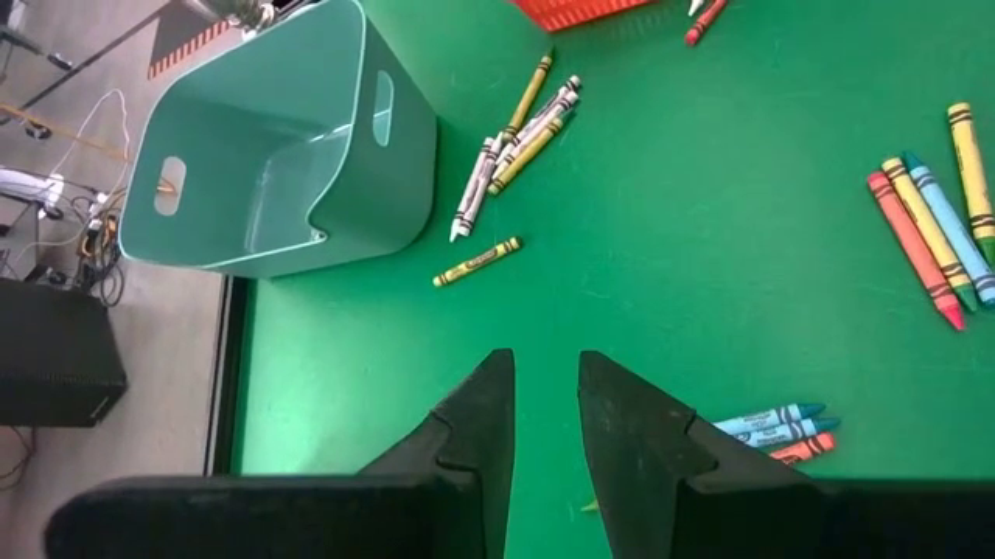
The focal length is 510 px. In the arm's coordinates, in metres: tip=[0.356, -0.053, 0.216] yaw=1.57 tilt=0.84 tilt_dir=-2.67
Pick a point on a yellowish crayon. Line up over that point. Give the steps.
Yellowish crayon: at (506, 247)
Where the gripper would land: (692, 441)
Error right in the picture ≈ -0.114 m
Error up in the picture ≈ 0.144 m
Picture right, in the arm's axes = (cos(yaw), sin(yaw)) = (cos(1.57), sin(1.57)) = (0.001, 1.000)
Picture up, in the arm's axes = (-sin(yaw), cos(yaw)) = (-1.000, 0.001)
Move = error right × picture right + error up × picture up = -0.114 × (0.001, 1.000) + 0.144 × (-1.000, 0.001) = (-0.144, -0.114) m
New position = tip + move = (0.356, -0.053) + (-0.144, -0.114) = (0.212, -0.167) m
Length of the move = √((-0.144)² + (-0.114)²) = 0.184 m
Already lined up (within 0.02 m)? 0.184 ≥ 0.02, so no
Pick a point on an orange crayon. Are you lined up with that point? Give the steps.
Orange crayon: at (910, 239)
Where the gripper would land: (692, 441)
Error right in the picture ≈ 0.124 m
Error up in the picture ≈ 0.096 m
Picture right, in the arm's axes = (cos(yaw), sin(yaw)) = (cos(1.57), sin(1.57)) = (0.001, 1.000)
Picture up, in the arm's axes = (-sin(yaw), cos(yaw)) = (-1.000, 0.001)
Move = error right × picture right + error up × picture up = 0.124 × (0.001, 1.000) + 0.096 × (-1.000, 0.001) = (-0.096, 0.124) m
New position = tip + move = (0.356, -0.053) + (-0.096, 0.124) = (0.260, 0.071) m
Length of the move = √((-0.096)² + 0.124²) = 0.157 m
Lined up (within 0.02 m)? 0.157 ≥ 0.02, so no
